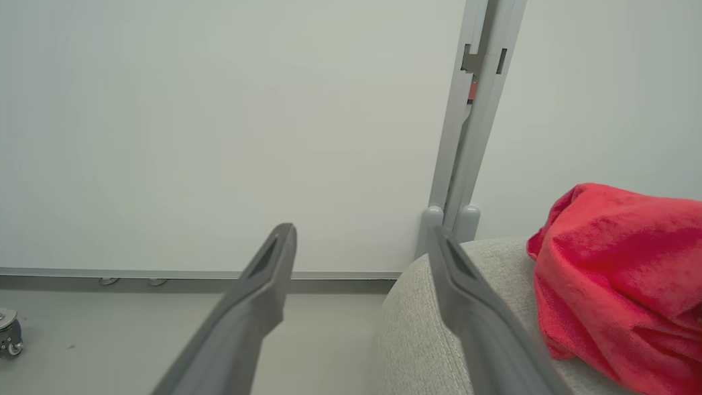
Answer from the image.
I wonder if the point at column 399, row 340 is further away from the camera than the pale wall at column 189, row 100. No.
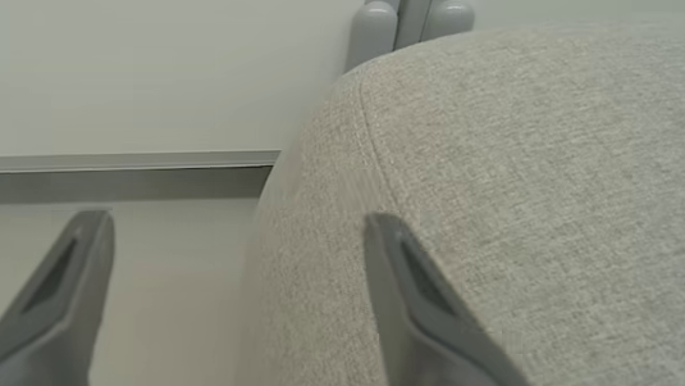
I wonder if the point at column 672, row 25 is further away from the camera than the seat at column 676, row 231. Yes.
